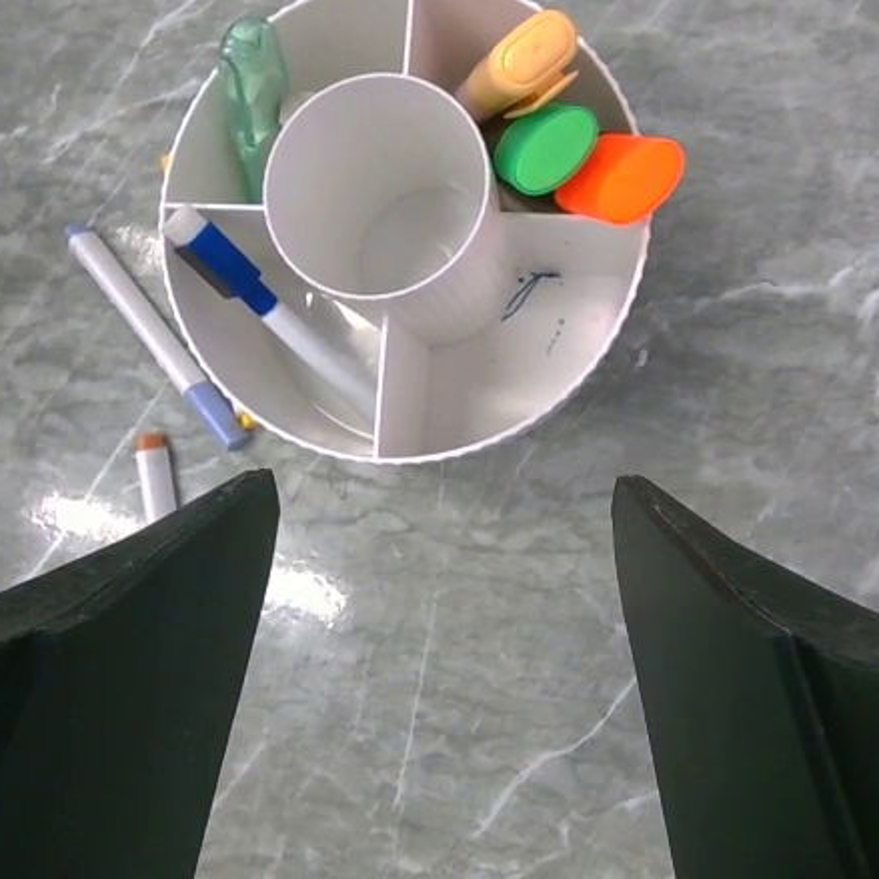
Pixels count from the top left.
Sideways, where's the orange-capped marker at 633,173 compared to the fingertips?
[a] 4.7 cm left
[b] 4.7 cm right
b
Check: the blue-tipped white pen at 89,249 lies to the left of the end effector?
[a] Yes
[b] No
a
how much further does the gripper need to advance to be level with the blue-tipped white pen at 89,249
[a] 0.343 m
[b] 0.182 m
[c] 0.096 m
b
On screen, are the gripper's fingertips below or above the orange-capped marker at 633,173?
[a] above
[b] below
b
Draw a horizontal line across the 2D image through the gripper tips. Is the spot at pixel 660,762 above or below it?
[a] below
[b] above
a
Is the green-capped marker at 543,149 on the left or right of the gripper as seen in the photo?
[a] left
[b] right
b
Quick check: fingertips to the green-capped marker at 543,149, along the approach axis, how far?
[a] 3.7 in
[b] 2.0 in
a
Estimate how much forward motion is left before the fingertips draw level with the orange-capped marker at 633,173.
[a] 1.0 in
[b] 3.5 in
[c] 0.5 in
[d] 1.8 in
b
